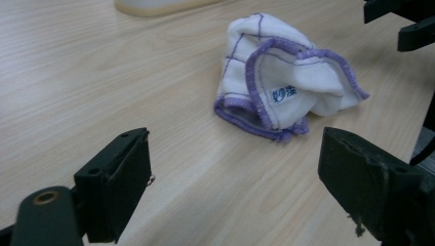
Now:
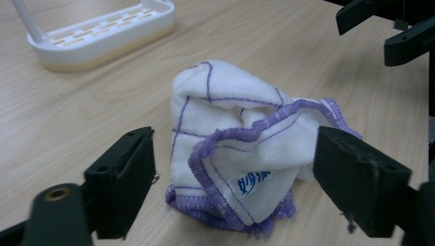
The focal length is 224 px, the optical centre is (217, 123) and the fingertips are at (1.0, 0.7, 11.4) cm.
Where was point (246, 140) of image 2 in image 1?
[288, 52]
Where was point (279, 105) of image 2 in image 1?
[310, 48]
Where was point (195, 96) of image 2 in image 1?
[248, 33]
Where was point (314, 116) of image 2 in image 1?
[334, 68]
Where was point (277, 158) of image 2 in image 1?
[305, 79]
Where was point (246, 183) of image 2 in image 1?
[278, 95]
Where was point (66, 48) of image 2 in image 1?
out of view
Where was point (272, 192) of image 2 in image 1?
[295, 107]
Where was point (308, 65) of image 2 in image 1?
[333, 45]
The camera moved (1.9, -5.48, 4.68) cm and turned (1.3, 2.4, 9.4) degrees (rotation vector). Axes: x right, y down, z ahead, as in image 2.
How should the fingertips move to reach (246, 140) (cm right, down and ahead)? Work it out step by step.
Same point in image 1: (288, 52)
Lens distortion: small
Without the rotation = (288, 52) rotated by (-1.3, -2.4, -9.4) degrees = (266, 49)
Disparity in y = 49 - 140 = -91 px
Pixels from centre = 49 - 123 = -74 px
Depth = (focal length * move down - pixels from centre * move ahead) / disparity = (224 * (-5.48) - (-74) * 4.68) / (-91) = (-1227.52 - (-346.32)) / (-91) = -881.2 / (-91) = 9.7 cm
Right of the camera = (x - centre x) * depth / focal length = (246 - 217) * 9.7 / 224 = 1.3 cm
Down from the camera = (y - centre y) * depth / focal length = (140 - 123) * 9.7 / 224 = 0.7 cm
Offset = (right, down, depth) - fingertips = (1.3, 0.7, 9.7) - (1.0, 0.7, 11.4) = (0.3, 0.0, -1.7) cm
Between the fingers? yes
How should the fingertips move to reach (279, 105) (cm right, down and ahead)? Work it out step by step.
Same point in image 1: (310, 48)
Lens distortion: small
Without the rotation = (310, 48) rotated by (-1.3, -2.4, -9.4) degrees = (286, 42)
Disparity in y = 42 - 105 = -63 px
Pixels from centre = 42 - 123 = -81 px
Depth = (focal length * move down - pixels from centre * move ahead) / disparity = (224 * (-5.48) - (-81) * 4.68) / (-63) = (-1227.52 - (-379.08)) / (-63) = -848.44 / (-63) = 13.5 cm
Right of the camera = (x - centre x) * depth / focal length = (279 - 217) * 13.5 / 224 = 3.7 cm
Down from the camera = (y - centre y) * depth / focal length = (105 - 123) * 13.5 / 224 = -1.1 cm
Offset = (right, down, depth) - fingertips = (3.7, -1.1, 13.5) - (1.0, 0.7, 11.4) = (2.7, -1.8, 2.1) cm
Between the fingers? no
